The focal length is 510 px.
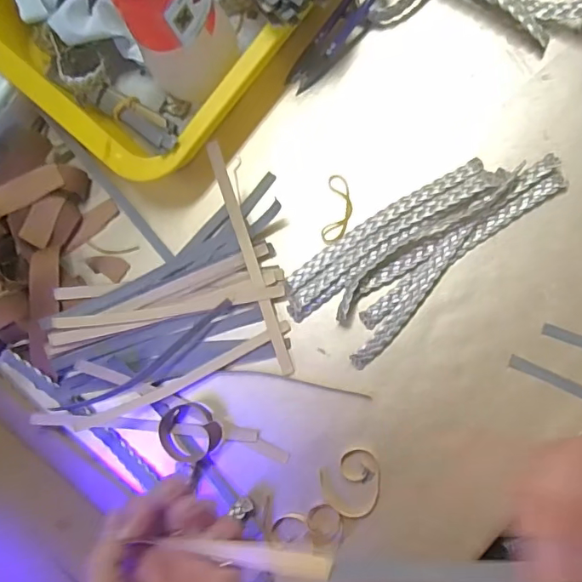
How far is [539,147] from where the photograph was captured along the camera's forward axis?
1.232 ft

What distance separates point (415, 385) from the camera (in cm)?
36.5

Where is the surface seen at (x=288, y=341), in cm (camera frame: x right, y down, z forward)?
(-0.1, 4.3, 38.4)

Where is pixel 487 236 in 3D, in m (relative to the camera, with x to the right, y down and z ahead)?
(0.145, -0.035, 0.372)

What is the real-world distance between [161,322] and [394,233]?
18.8cm

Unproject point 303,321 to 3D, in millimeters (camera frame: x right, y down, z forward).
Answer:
(11, 27, 386)

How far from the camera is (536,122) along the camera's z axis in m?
0.380

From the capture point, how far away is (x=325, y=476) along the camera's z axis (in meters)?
0.362

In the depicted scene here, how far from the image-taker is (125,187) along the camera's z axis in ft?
1.399

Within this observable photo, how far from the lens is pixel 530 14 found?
38.0 cm

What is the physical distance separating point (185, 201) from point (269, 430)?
7.52 inches

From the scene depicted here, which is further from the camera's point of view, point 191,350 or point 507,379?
point 191,350

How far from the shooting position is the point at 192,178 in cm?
42.4

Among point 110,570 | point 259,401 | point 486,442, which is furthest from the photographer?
point 259,401

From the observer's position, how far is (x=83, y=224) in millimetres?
424

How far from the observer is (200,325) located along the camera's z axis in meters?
0.382

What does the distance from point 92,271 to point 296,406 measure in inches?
7.63

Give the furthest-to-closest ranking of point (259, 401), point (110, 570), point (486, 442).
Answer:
1. point (259, 401)
2. point (486, 442)
3. point (110, 570)

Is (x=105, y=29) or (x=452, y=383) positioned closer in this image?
(x=452, y=383)

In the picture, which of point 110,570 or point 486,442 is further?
point 486,442

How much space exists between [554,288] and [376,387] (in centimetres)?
14.6

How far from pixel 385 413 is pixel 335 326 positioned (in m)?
0.076

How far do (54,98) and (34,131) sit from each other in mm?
44
